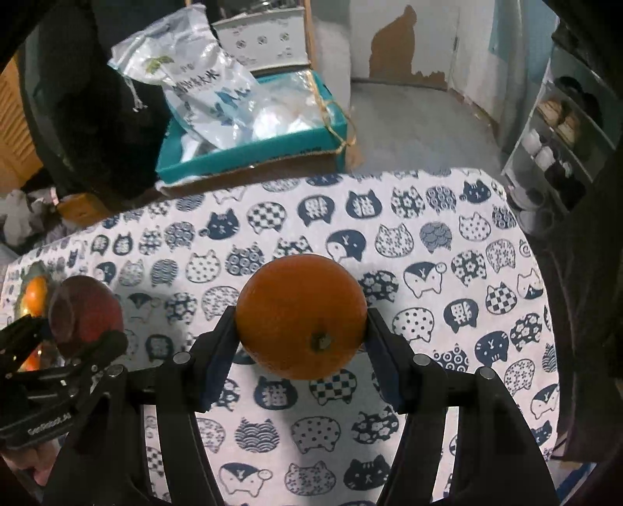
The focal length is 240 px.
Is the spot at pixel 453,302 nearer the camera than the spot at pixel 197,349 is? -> No
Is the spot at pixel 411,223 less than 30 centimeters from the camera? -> Yes
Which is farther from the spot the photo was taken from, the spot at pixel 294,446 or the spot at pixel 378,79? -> The spot at pixel 378,79
